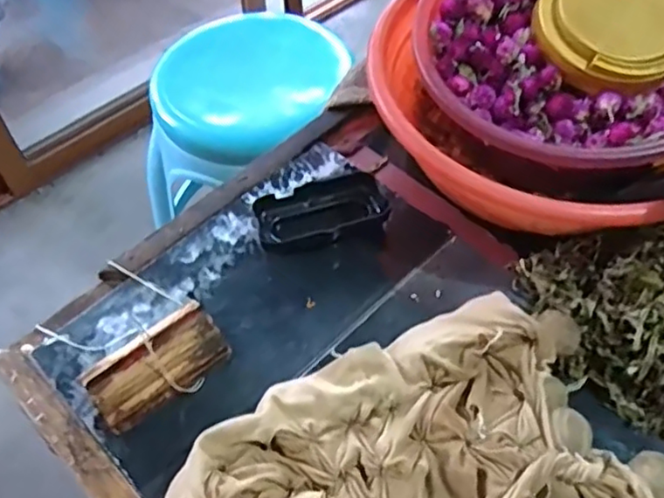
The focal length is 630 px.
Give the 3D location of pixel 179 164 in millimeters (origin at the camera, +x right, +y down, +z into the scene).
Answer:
(-226, -125, 925)

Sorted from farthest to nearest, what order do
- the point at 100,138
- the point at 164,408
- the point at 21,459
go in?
1. the point at 100,138
2. the point at 21,459
3. the point at 164,408

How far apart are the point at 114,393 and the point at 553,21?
0.432 metres

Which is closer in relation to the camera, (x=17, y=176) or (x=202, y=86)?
(x=202, y=86)

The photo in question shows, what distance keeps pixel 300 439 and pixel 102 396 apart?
13.5 cm

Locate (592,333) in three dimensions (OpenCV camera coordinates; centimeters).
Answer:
(18.3, 5.9, 45.7)

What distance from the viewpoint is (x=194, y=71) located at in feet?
3.093

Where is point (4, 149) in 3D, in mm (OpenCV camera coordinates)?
(-717, -218, 1343)

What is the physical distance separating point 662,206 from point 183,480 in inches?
13.95

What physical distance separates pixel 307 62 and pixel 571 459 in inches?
28.06

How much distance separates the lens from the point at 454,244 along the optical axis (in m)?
0.529

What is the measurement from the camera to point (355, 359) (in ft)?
1.370

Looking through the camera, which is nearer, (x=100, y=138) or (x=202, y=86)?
(x=202, y=86)

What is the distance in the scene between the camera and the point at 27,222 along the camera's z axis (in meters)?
1.349

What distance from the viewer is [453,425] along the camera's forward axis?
0.396 metres

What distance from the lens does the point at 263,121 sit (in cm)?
90.1

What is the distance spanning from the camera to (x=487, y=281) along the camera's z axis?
505 mm

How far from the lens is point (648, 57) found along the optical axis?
1.611ft

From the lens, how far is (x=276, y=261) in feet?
1.700

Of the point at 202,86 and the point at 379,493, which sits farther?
the point at 202,86

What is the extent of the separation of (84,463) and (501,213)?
1.136 ft

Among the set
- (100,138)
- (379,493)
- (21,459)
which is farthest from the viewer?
(100,138)

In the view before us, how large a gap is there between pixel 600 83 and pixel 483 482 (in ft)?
1.024
